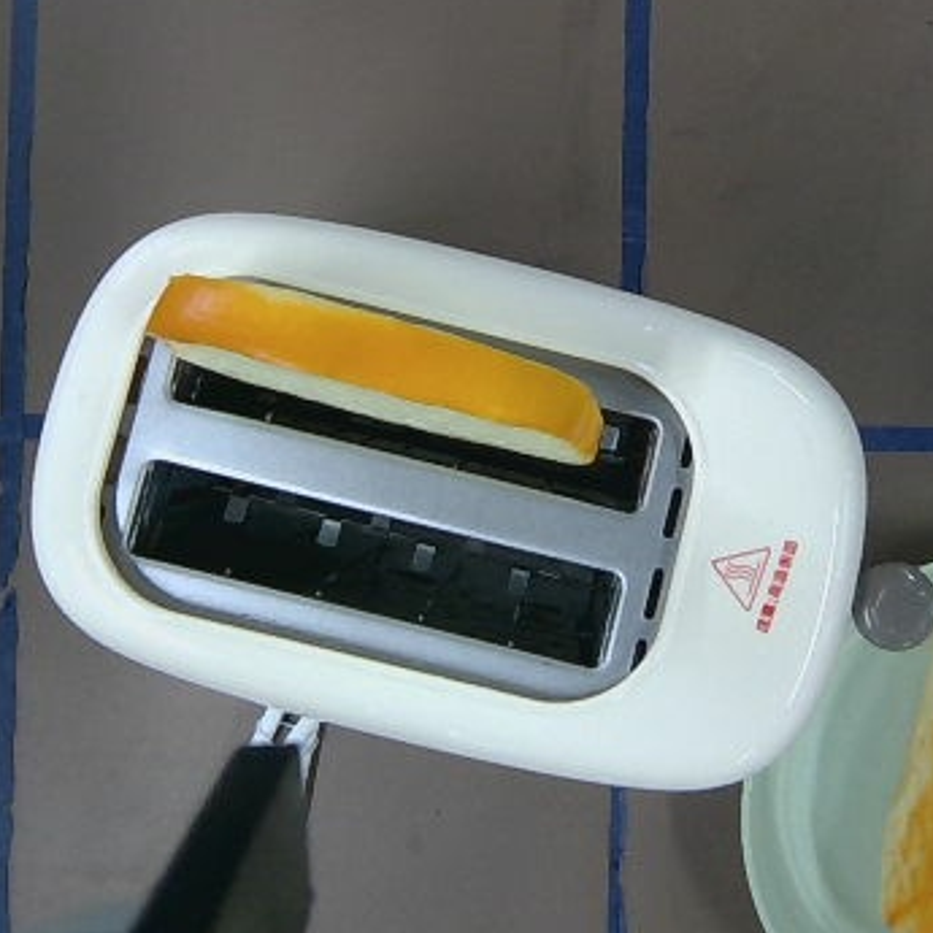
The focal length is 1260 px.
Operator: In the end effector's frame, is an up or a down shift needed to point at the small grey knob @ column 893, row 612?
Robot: down
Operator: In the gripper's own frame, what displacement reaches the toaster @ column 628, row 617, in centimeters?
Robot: left 0.1, down 4.3 and forward 16.8
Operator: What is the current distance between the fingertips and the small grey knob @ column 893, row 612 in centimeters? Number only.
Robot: 20.6
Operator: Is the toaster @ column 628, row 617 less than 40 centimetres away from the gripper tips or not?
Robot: yes
